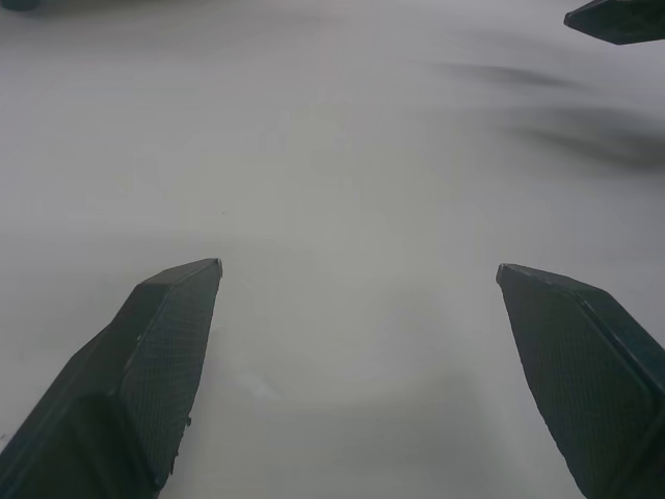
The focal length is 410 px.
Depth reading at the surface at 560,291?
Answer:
The surface at 560,291 sits 7.6 cm from the camera.
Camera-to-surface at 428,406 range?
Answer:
The estimated depth of the surface at 428,406 from the camera is 10.2 cm.
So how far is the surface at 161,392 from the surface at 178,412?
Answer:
The real-world distance between the surface at 161,392 and the surface at 178,412 is approximately 0.8 cm.
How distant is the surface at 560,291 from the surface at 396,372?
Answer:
The distance separating the surface at 396,372 and the surface at 560,291 is roughly 4.8 cm.
